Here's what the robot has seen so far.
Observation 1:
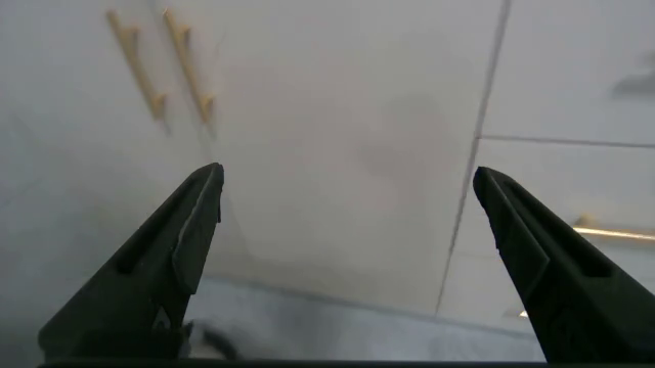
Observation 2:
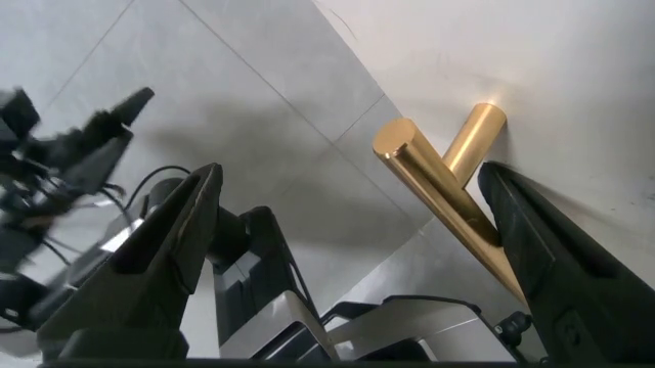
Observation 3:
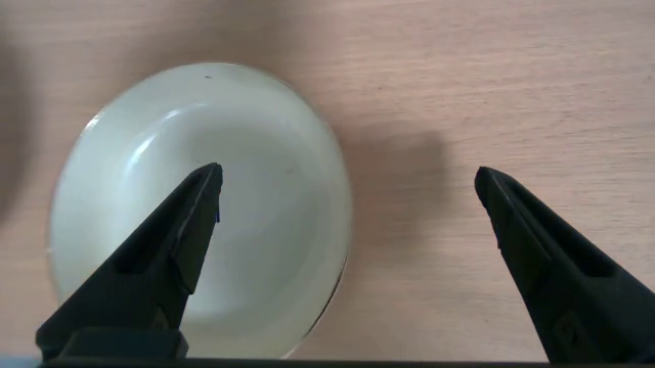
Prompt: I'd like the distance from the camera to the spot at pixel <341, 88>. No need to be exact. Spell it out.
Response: Sixteen centimetres

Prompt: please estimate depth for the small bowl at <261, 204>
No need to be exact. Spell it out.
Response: Fifteen centimetres

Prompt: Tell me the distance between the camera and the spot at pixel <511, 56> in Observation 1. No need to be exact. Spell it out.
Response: Thirty-four centimetres

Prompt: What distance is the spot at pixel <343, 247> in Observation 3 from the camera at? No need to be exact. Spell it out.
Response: Fourteen centimetres

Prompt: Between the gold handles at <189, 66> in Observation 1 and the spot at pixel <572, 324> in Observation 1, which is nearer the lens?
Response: The spot at pixel <572, 324> in Observation 1

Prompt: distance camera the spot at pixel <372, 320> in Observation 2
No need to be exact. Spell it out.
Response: Eighty-two centimetres

